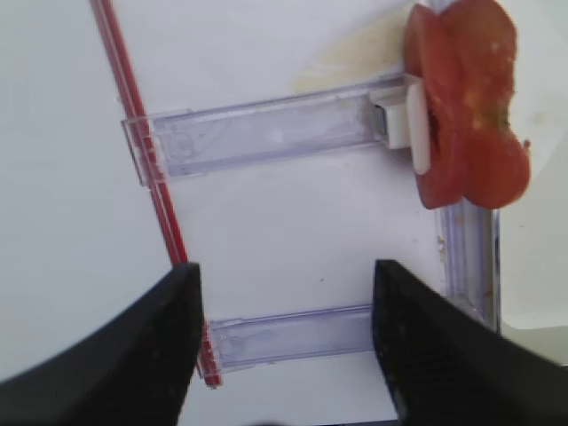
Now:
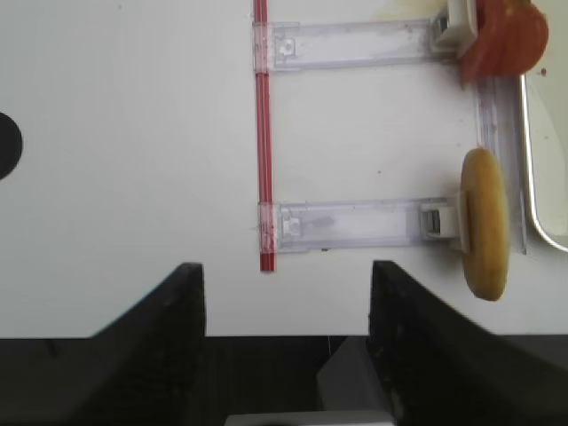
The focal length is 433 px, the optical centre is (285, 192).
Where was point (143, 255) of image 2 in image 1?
hidden
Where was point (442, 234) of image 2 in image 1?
hidden
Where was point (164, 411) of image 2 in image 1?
on the gripper
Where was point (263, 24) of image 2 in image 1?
[140, 120]
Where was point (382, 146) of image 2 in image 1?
[323, 252]
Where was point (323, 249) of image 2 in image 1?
[270, 363]
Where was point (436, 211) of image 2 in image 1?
hidden
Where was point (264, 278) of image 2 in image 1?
[212, 392]
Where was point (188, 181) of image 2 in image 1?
[102, 312]
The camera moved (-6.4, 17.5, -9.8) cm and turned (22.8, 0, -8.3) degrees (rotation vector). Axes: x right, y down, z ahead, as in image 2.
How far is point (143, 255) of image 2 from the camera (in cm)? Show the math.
Same point in image 1: hidden, so can't triangulate
Depth ≈ 33.5 cm
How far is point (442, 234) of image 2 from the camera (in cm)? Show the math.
Same point in image 1: hidden, so can't triangulate
Depth ≈ 28.1 cm
